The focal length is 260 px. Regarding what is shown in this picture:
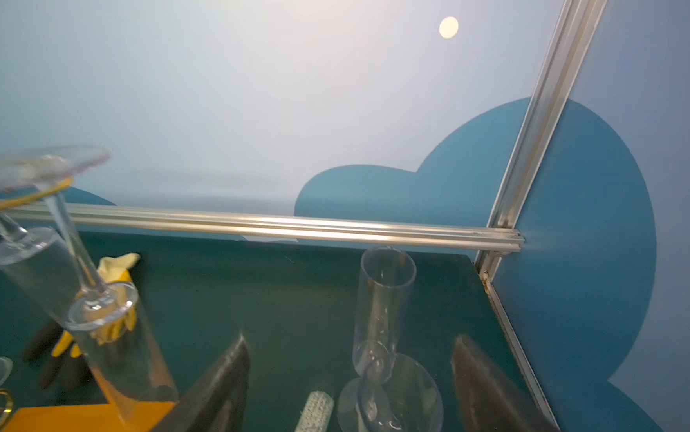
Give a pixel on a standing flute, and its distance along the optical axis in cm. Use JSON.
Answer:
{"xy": [383, 302], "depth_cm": 23.2}

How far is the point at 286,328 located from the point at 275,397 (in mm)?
95

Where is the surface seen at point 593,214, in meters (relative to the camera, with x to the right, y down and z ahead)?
(0.331, -0.002, 0.348)

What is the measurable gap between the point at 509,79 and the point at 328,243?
1.437 ft

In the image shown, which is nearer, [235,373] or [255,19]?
[235,373]

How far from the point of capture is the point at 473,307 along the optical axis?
0.48 meters

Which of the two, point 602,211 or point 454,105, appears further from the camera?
point 454,105

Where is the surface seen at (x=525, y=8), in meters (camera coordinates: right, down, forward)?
(0.252, -0.271, 0.349)

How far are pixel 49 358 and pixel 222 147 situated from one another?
37.8 cm

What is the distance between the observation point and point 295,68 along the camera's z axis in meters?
0.41

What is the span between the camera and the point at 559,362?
1.318 ft

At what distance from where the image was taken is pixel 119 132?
1.637 ft

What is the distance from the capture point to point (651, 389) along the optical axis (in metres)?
0.29

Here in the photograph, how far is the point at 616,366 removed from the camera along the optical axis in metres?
0.32

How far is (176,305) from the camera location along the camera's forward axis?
48.2 centimetres

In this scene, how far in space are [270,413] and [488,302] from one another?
39.5cm

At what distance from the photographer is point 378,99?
432 mm
